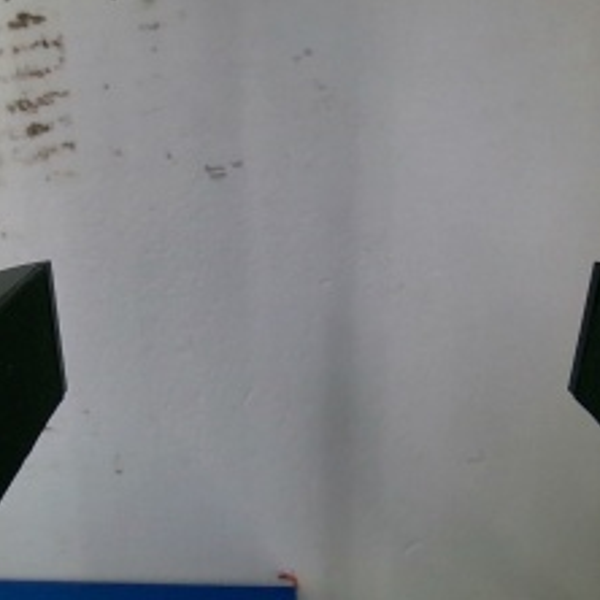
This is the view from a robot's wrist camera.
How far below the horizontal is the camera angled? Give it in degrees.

approx. 79 deg

